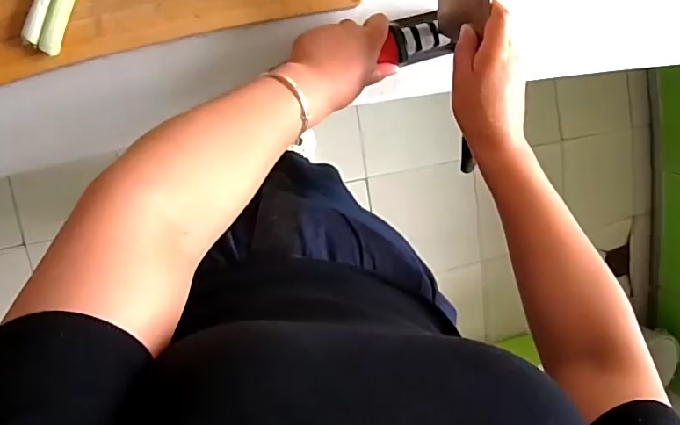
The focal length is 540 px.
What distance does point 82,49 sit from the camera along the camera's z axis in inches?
18.03

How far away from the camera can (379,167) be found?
4.475 feet

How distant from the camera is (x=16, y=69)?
441 millimetres

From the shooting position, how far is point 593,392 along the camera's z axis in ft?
1.036

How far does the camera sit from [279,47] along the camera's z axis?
0.530m

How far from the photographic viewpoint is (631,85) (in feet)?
4.944

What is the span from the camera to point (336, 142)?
133.0cm

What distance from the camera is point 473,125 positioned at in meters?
0.439
